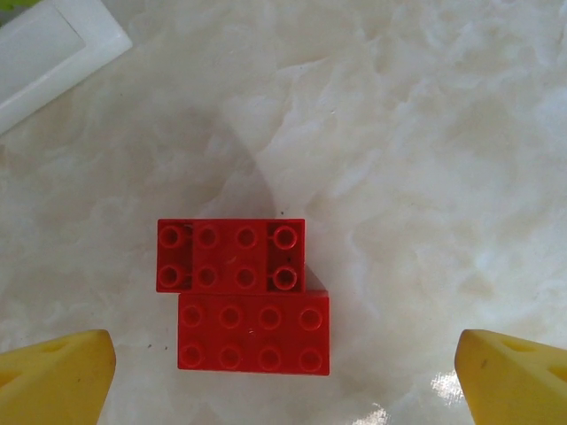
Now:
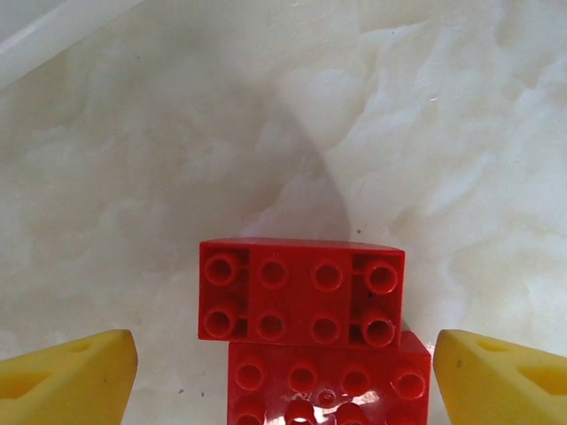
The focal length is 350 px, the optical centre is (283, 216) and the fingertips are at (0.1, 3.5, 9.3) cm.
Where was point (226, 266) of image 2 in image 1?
[174, 234]
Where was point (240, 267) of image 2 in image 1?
[186, 237]
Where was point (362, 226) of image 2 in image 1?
[285, 208]
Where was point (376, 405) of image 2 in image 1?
[286, 336]
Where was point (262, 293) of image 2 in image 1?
[200, 252]
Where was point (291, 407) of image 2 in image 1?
[222, 340]
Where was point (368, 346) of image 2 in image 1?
[279, 290]
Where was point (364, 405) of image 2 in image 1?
[277, 335]
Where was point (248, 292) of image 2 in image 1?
[192, 256]
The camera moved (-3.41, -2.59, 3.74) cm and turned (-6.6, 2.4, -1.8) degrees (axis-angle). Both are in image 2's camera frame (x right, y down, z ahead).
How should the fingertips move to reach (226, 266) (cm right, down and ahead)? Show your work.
Same point in image 1: (174, 234)
Lens distortion: small
With the camera's turn undone = (174, 234) rotated by (6.6, -2.4, 1.8) degrees = (158, 190)
Parallax in y = 190 - 266 = -76 px
Pixels from centre = 190 - 216 = -26 px
Depth = (focal length * move down - pixels from centre * move ahead) / parallax = (350 * (-2.59) - (-26) * 3.74) / (-76) = (-906.5 - (-97.24)) / (-76) = -809.26 / (-76) = 10.6 cm
Right of the camera = (x - centre x) * depth / focal length = (226 - 283) * 10.6 / 350 = -1.7 cm
Down from the camera = (y - centre y) * depth / focal length = (266 - 216) * 10.6 / 350 = 1.5 cm
Offset = (right, down, depth) - fingertips = (-1.7, 1.5, 10.6) - (0.1, 3.5, 9.3) = (-1.8, -2.0, 1.3) cm
Between the fingers? no
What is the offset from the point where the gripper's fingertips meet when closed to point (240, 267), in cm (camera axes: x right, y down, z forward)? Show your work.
Same point in image 1: (186, 237)
Lens distortion: small
With the camera's turn undone = (186, 237) rotated by (6.6, -2.4, 1.8) degrees = (170, 193)
Parallax in y = 193 - 267 = -74 px
Pixels from centre = 193 - 216 = -23 px
Depth = (focal length * move down - pixels from centre * move ahead) / parallax = (350 * (-2.59) - (-23) * 3.74) / (-74) = (-906.5 - (-86.02)) / (-74) = -820.48 / (-74) = 11.1 cm
Right of the camera = (x - centre x) * depth / focal length = (240 - 283) * 11.1 / 350 = -1.4 cm
Down from the camera = (y - centre y) * depth / focal length = (267 - 216) * 11.1 / 350 = 1.6 cm
Offset = (right, down, depth) - fingertips = (-1.4, 1.6, 11.1) - (0.1, 3.5, 9.3) = (-1.5, -1.9, 1.8) cm
Between the fingers? no
